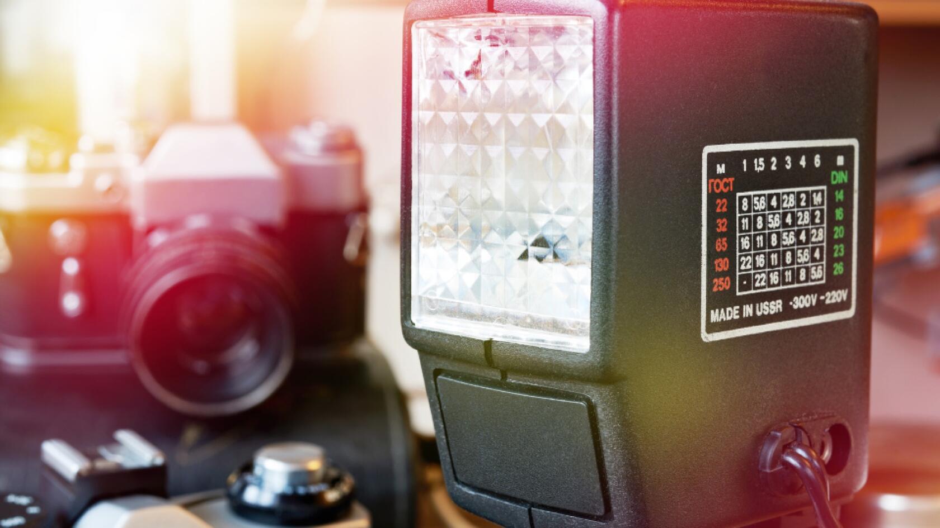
What's the distance from my viewpoint to the metal camera part at x=99, y=474? Report lengths in m. Roughly is fine. Answer: Depth: 0.32 m.
What's the depth of the film rewind knob at x=290, y=486 in this frame? Report lengths in m. Roughly is fine. Answer: 0.33 m or so.
The length of the film rewind knob at x=290, y=486 is what? Report lengths in m. Roughly is fine. Answer: 0.03 m or so.
